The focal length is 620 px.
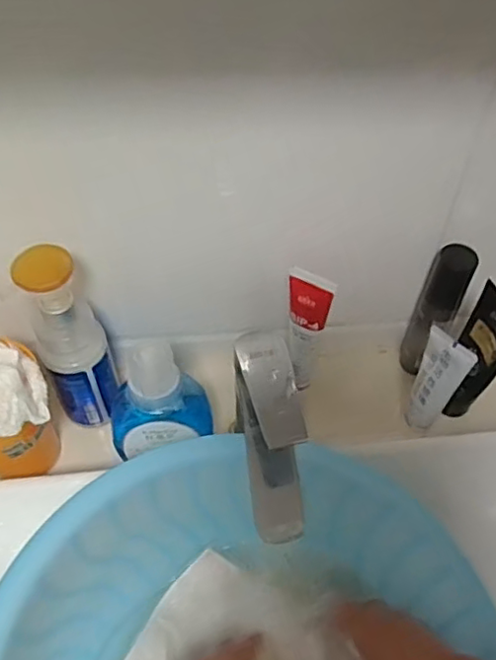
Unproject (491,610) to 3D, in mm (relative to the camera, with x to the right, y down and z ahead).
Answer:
(188, 217, 458)

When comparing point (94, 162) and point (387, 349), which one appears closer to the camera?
point (94, 162)

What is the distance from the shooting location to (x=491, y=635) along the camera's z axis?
44.9cm

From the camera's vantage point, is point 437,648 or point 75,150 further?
point 75,150

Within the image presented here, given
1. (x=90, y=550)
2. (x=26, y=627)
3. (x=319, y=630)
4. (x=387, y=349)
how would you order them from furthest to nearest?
(x=387, y=349) → (x=319, y=630) → (x=90, y=550) → (x=26, y=627)

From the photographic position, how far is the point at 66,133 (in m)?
0.52

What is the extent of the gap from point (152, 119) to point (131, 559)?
1.194ft

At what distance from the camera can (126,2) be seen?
0.48 metres

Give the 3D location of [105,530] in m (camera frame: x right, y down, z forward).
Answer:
(-0.103, 0.145, 0.448)

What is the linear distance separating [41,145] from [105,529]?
0.30 m

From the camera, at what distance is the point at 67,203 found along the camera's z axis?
547 mm

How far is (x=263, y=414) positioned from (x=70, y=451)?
252mm

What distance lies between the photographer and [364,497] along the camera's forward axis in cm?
49.2

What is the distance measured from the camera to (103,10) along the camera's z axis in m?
0.48

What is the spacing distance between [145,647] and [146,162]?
15.86 inches

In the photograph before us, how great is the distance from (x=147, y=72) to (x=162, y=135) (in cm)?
5.1

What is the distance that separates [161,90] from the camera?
532 mm

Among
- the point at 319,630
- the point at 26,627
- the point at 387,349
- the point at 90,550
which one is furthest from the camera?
the point at 387,349

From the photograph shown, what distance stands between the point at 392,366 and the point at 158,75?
1.191ft

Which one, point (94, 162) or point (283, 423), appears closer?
point (283, 423)

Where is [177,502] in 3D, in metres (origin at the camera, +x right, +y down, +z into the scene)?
(-0.056, 0.137, 0.487)

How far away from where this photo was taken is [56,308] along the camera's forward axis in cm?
50.4

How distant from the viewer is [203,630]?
0.50m
